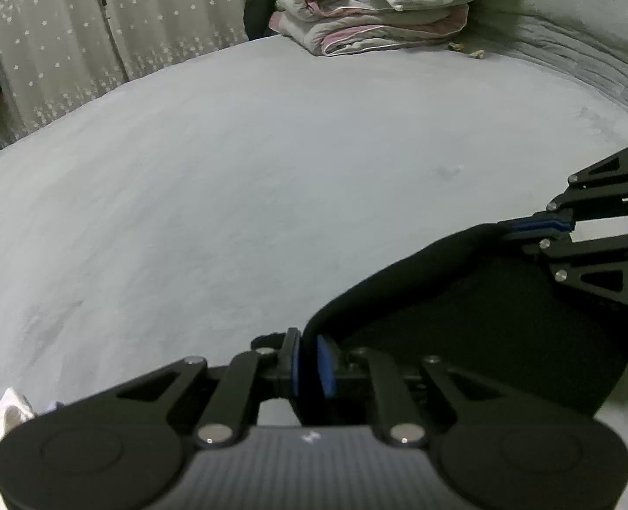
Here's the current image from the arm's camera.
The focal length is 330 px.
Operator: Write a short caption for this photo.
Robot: Grippers holding black fabric over a bed
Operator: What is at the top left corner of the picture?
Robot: A grey curtain with white dots
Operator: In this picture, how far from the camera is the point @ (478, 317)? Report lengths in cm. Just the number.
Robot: 16.2
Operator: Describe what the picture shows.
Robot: Two black grippers hold a piece of black cloth above a pale grey bed, with folded grey and pink bedding at the back and a dotted curtain at the upper left.
